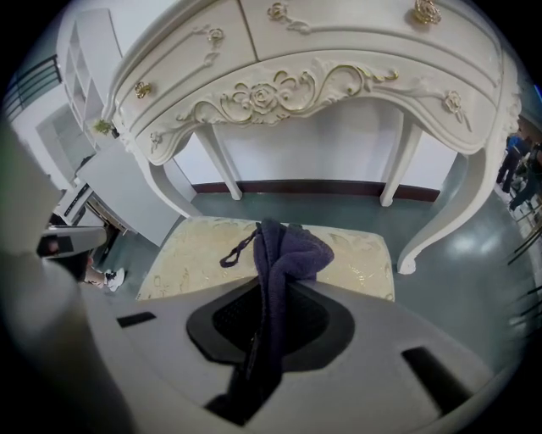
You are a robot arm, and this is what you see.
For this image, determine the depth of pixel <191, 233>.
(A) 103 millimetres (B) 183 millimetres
B
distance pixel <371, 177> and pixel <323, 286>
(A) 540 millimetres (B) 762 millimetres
B
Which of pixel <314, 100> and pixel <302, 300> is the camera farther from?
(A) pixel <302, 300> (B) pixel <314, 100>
B
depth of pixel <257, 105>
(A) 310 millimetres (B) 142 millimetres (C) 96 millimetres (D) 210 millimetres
B
